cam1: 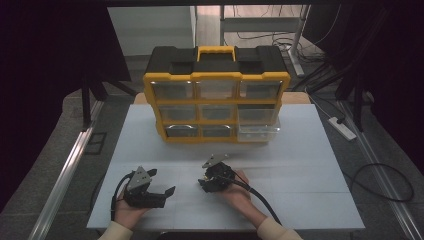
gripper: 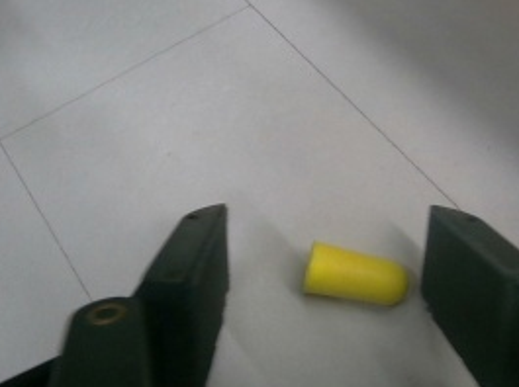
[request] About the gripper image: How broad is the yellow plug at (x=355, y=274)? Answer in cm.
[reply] 1 cm
